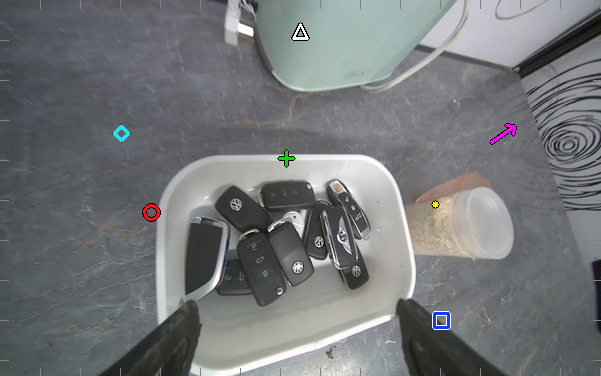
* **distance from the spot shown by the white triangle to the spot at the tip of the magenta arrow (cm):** 56
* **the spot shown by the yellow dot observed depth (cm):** 23
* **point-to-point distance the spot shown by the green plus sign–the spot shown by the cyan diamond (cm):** 18
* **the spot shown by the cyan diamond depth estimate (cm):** 23
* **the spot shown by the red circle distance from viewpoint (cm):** 22
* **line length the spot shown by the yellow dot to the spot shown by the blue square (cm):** 19
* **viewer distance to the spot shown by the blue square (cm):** 30
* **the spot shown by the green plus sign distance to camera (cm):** 21
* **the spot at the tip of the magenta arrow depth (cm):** 48
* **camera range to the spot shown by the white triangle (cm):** 22
